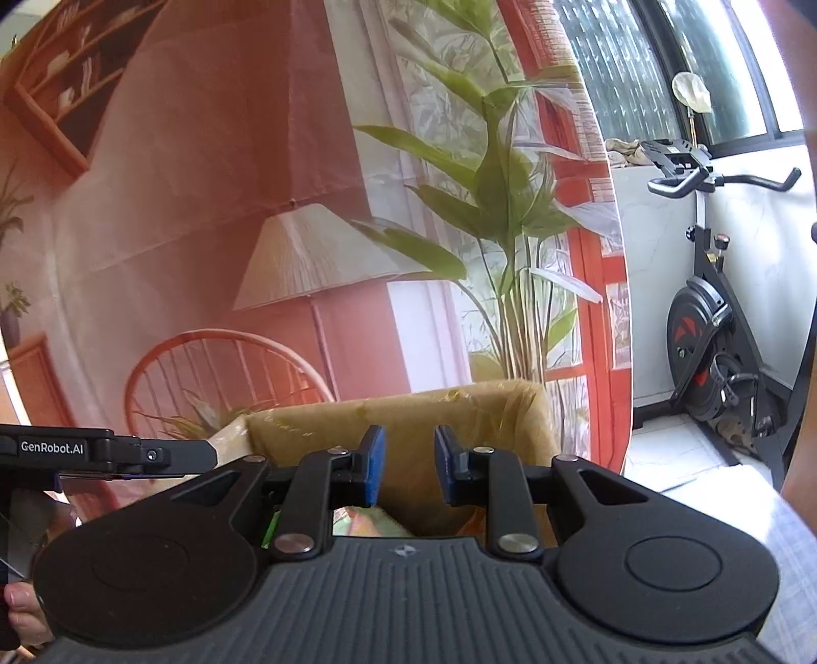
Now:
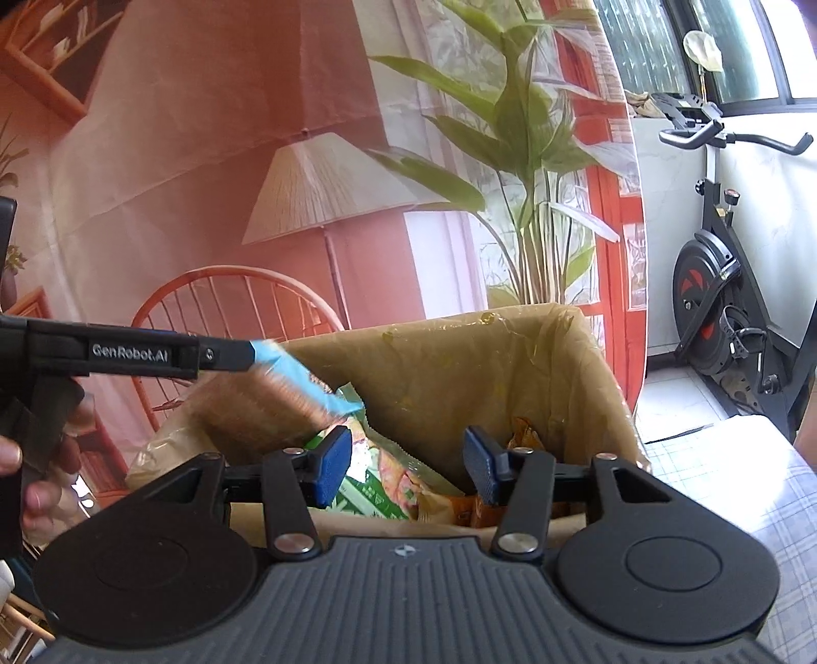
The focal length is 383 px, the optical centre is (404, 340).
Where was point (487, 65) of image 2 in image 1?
[469, 131]
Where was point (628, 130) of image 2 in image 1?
[610, 188]
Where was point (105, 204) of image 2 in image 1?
[105, 260]
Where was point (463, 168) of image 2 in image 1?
[444, 237]
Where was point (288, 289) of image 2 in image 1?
[277, 355]
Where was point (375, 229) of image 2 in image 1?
[359, 299]
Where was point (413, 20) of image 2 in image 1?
[397, 88]
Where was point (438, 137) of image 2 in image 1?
[420, 206]
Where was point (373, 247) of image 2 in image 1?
[357, 316]
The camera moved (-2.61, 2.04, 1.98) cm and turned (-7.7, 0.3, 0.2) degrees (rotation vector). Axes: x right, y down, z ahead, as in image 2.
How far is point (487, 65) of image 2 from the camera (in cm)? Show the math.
Match in image 1: (469, 131)
Lens distortion: too large to triangulate
Depth by eye ≈ 41.7 cm
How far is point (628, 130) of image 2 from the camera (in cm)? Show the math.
Match in image 1: (610, 188)
Lens distortion: too large to triangulate
Depth by eye ≈ 45.3 cm
